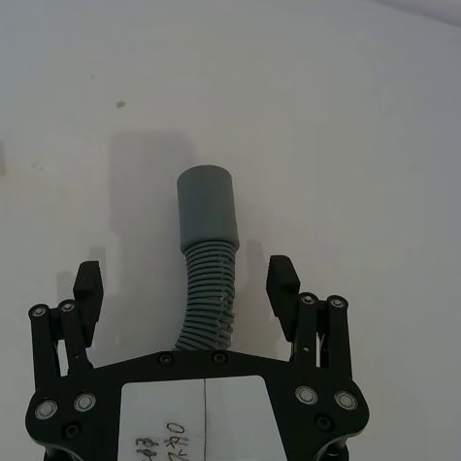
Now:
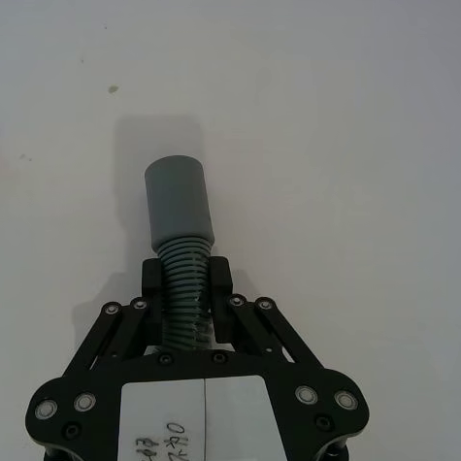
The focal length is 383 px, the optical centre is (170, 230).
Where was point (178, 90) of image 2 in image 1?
[182, 107]
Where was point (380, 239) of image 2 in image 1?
[369, 250]
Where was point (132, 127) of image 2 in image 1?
[139, 140]
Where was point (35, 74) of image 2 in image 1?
[47, 88]
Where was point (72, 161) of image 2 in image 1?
[81, 171]
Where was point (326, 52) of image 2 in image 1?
[320, 76]
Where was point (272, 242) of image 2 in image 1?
[269, 251]
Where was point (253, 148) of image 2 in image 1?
[252, 163]
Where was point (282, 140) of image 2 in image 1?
[279, 156]
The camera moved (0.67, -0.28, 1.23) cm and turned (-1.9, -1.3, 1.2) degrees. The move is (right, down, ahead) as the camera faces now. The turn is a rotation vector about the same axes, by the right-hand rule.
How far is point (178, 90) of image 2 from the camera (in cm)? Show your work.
Same point in image 1: (182, 107)
Lens distortion: small
With the camera's turn undone = (182, 107) rotated by (1.9, 1.3, -1.2) degrees = (188, 92)
Parallax in x = 188 - 178 = 10 px
Pixels from centre = 188 - 170 = 18 px
Depth = (focal length * move right - pixels from centre * move ahead) / parallax = (383 * 0.67 - 18 * 1.23) / 10 = (256.61 - 22.14) / 10 = 234.47 / 10 = 23.4 cm
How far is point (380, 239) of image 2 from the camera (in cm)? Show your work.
Same point in image 1: (369, 250)
Lens distortion: small
With the camera's turn undone = (369, 250) rotated by (1.9, 1.3, -1.2) degrees = (380, 233)
Parallax in y = 233 - 239 = -6 px, too small to triangulate
Estimated depth ≈ 20.0 cm
